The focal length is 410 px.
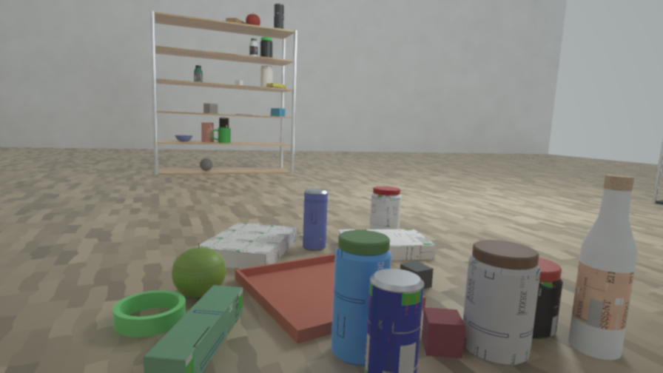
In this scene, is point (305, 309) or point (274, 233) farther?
point (274, 233)

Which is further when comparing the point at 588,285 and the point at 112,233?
the point at 112,233

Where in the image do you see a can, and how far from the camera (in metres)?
[314, 219], 0.886 metres

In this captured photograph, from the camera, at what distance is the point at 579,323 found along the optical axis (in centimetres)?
53.1

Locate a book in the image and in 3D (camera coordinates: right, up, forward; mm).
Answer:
(251, 244), at (-160, -117, 816)

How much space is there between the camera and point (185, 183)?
1.747 m

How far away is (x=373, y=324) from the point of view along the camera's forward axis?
0.393m

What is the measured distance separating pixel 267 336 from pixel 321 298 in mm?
135

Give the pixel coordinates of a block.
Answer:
(442, 332)

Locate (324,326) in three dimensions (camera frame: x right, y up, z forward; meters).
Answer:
(-0.009, -0.187, 0.540)

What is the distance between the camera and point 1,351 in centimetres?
47.7

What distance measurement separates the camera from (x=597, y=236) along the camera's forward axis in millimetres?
511

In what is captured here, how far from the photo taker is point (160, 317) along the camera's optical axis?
0.528 metres

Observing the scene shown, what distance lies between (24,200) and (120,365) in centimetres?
112.9

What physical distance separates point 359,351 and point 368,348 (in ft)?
0.239

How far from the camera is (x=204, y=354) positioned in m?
0.456

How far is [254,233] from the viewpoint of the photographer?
89.7cm

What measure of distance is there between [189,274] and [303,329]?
8.03 inches

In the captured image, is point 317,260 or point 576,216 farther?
point 576,216

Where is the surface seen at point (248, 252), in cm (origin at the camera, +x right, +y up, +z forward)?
(-15.6, -12.5, 76.5)
